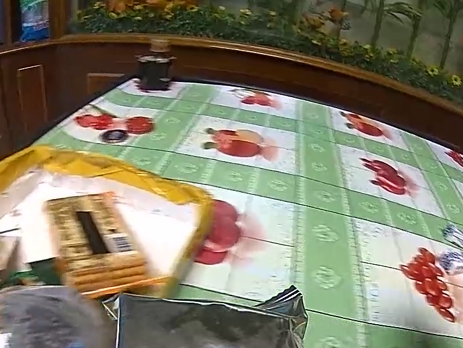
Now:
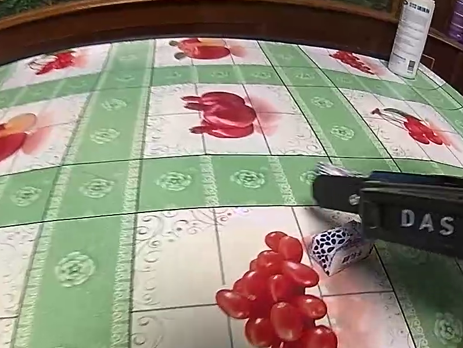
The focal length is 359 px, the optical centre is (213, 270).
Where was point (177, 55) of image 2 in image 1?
[347, 125]
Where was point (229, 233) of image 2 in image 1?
[401, 241]
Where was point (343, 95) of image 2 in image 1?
[454, 184]
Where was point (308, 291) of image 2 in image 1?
[439, 278]
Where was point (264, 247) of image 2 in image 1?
[418, 253]
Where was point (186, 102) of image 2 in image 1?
[363, 162]
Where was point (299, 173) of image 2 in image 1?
[432, 224]
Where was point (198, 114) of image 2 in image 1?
[372, 172]
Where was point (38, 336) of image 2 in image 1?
[309, 258]
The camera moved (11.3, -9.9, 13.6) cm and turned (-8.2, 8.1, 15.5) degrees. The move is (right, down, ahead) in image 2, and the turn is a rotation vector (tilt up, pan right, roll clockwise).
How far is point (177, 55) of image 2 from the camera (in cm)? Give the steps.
Match in image 1: (347, 125)
Lens distortion: too large to triangulate
Depth by eye: about 38.6 cm
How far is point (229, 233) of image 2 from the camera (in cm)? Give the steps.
Match in image 1: (401, 241)
Lens distortion: too large to triangulate
Depth by eye: about 20.2 cm
